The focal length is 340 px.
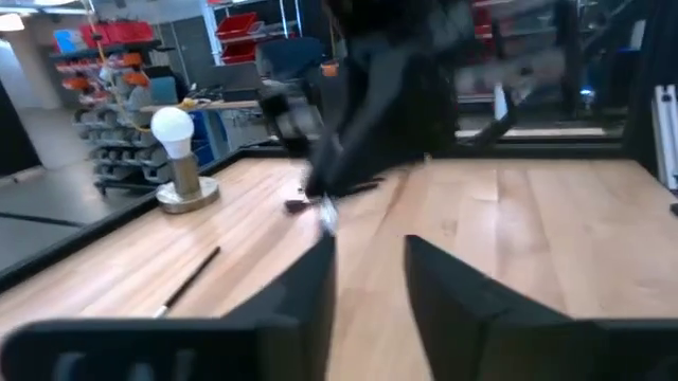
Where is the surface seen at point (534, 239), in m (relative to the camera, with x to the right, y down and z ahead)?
(0.207, 0.049, 0.366)

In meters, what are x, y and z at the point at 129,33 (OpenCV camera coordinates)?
(-1.515, -1.148, 2.429)

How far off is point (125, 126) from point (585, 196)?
121.72 inches

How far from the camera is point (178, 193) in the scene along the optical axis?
546 mm

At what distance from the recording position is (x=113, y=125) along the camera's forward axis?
2772 millimetres

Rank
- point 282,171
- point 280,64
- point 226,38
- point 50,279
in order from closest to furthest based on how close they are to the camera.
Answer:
point 50,279 → point 282,171 → point 280,64 → point 226,38

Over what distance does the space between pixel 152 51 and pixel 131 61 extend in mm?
167

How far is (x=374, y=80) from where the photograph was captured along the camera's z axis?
164 mm

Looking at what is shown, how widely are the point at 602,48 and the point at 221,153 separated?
2766mm

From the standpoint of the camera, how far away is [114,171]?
3112 millimetres

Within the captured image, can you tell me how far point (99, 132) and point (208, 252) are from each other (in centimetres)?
321.2

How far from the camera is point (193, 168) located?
54.9cm

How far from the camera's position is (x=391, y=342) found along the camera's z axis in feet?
0.86

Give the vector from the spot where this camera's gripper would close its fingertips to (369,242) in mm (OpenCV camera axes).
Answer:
(22, 38, 288)

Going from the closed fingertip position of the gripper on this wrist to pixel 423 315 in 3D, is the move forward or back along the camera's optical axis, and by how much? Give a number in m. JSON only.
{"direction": "back", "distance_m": 0.021}

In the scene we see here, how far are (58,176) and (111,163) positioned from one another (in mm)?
1410

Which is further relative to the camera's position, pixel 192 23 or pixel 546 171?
pixel 192 23

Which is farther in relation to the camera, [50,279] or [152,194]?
[152,194]

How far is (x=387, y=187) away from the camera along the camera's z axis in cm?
53.3

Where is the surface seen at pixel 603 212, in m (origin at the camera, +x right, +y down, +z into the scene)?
(0.309, 0.022, 0.401)

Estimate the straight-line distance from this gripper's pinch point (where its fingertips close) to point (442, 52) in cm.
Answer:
10.8

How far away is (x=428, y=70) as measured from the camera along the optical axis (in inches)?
6.41

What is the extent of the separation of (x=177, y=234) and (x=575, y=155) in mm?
622

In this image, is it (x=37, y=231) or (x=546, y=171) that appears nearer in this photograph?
(x=546, y=171)

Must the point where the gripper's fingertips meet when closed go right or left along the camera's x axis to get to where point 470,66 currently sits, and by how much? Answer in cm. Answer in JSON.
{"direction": "right", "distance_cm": 5.2}

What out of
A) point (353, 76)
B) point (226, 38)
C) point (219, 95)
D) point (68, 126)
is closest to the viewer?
point (353, 76)

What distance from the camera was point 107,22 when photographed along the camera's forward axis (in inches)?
91.90
